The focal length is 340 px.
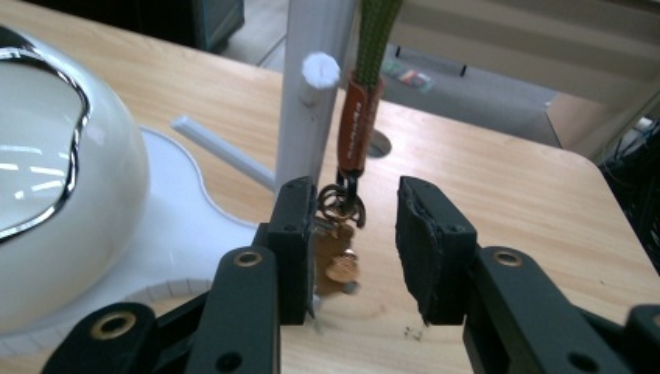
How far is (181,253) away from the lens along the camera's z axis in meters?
0.20

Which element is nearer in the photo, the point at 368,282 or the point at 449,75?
the point at 368,282

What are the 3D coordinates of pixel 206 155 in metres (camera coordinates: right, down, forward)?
(-0.100, -0.026, 0.276)

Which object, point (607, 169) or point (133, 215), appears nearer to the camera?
point (133, 215)

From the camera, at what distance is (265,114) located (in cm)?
33.0

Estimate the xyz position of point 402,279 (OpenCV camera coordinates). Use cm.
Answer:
(4.9, 6.2, 22.6)

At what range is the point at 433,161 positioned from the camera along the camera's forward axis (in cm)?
32.4

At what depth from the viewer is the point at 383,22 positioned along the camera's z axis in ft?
0.32

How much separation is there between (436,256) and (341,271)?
92 mm

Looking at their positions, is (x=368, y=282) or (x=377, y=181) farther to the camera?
(x=377, y=181)

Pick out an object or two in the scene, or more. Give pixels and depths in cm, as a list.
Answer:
- peg [322,74]: 6.0 cm

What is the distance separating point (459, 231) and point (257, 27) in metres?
2.31

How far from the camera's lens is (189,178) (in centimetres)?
23.8

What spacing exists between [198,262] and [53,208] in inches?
3.46

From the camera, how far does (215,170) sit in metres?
0.27

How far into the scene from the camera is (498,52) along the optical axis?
4.418 feet

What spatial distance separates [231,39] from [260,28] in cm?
26.7

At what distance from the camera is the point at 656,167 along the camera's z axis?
104.3 cm
